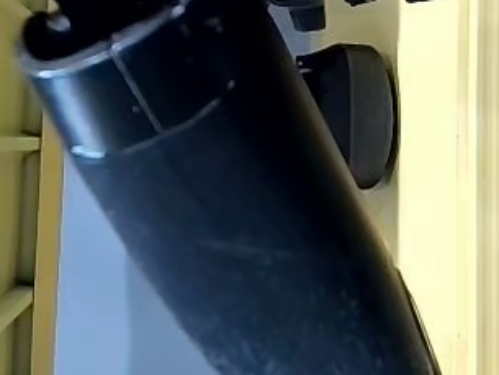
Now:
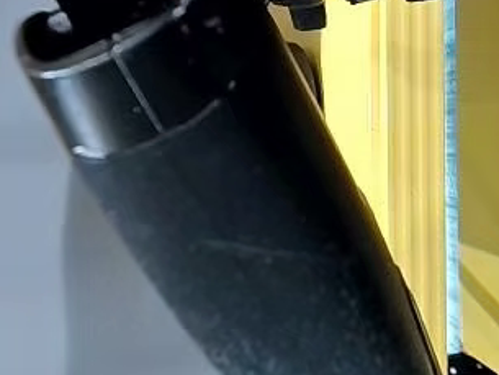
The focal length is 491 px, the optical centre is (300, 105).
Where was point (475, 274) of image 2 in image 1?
out of view
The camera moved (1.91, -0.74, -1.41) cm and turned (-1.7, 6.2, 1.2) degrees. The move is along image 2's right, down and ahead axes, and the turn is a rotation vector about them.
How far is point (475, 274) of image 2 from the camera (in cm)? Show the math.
In image 1: out of view, so can't triangulate
Estimated depth ≈ 86.1 cm
